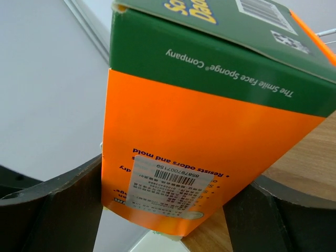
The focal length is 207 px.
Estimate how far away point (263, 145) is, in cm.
7.2
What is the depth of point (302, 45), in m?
0.060
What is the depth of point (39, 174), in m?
0.644
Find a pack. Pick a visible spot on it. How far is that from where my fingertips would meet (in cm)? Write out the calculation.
Where the fingertips would meet: at (162, 155), depth ≈ 14.9 cm
Pack: at (210, 126), depth ≈ 6.8 cm
Forward = object depth - fingertip depth = 6.8 - 14.9 = -8.1 cm
Right of the fingertips ≈ 1.8 cm
Down from the fingertips ≈ -2.0 cm
Straight-line distance = sqrt(forward^2 + right^2 + down^2) = sqrt((-8.1)^2 + 1.8^2 + (-2.0)^2) = 8.5 cm
